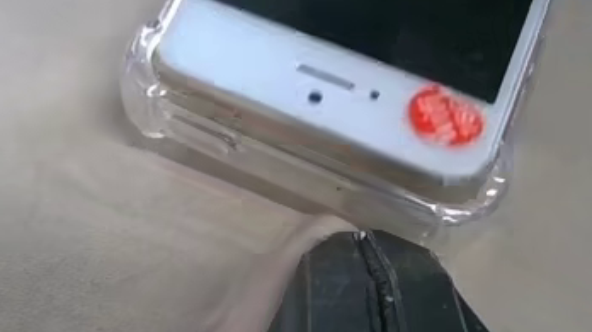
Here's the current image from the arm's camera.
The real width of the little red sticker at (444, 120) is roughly 1.2 centimeters.
